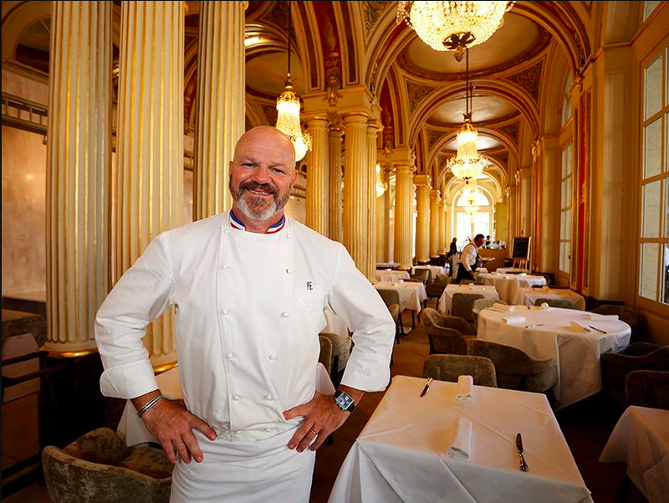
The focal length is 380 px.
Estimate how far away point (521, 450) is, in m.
1.45
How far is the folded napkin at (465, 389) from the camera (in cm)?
193.7
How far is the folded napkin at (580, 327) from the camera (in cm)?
339.2
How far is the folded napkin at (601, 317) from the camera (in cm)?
386.9
